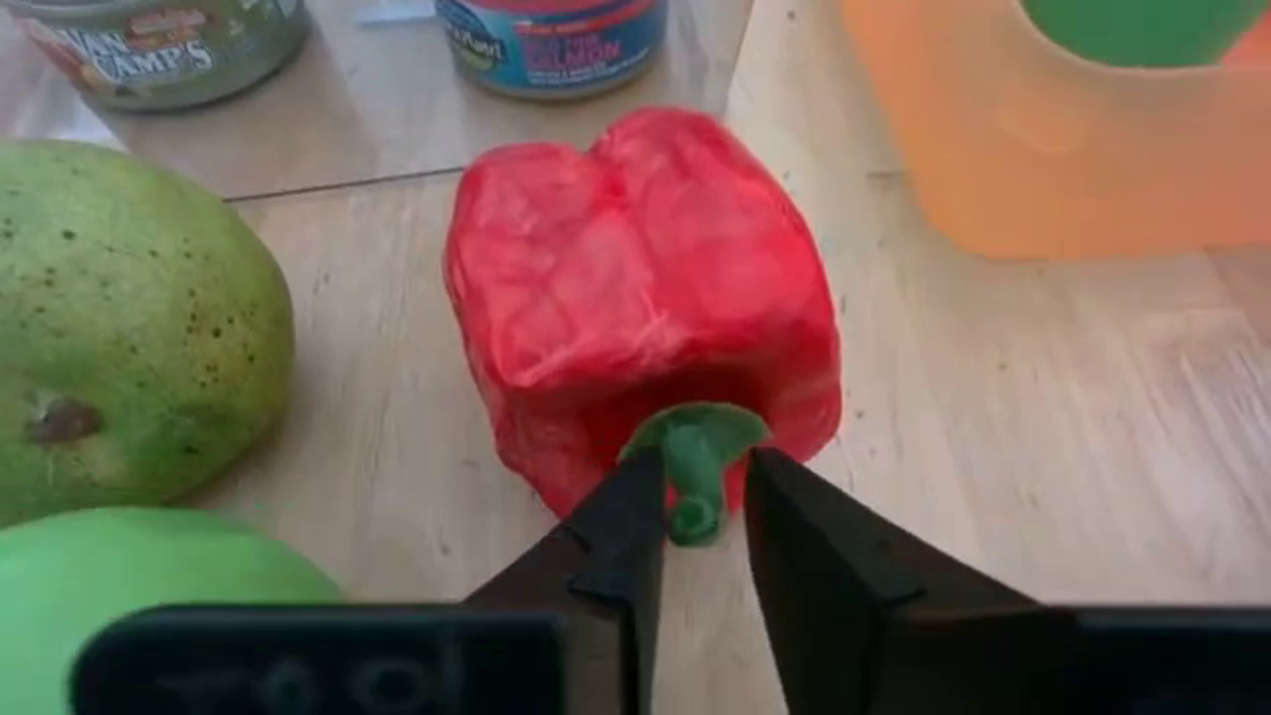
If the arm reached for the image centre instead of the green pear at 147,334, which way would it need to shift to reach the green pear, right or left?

Left

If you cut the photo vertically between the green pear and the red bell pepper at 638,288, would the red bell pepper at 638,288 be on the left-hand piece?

No

